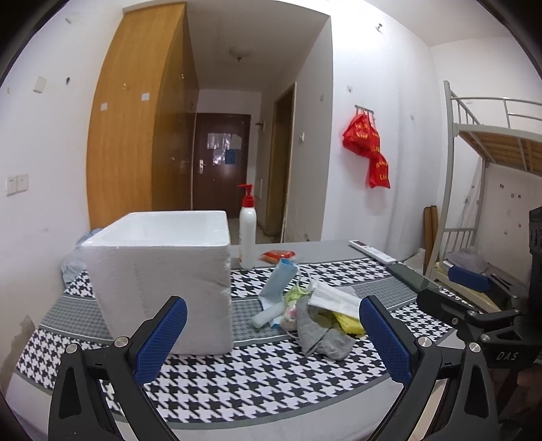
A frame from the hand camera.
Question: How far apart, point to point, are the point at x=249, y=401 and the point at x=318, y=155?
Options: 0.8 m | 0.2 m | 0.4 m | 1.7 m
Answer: 1.7 m

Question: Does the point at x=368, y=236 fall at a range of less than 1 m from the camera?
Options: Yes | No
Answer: No

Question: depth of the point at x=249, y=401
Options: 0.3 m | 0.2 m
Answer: 0.2 m

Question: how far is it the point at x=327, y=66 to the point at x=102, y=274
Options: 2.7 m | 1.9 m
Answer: 1.9 m

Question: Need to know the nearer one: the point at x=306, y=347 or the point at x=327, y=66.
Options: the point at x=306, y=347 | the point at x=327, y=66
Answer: the point at x=306, y=347

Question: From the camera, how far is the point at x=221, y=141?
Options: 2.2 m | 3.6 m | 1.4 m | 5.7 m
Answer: 3.6 m

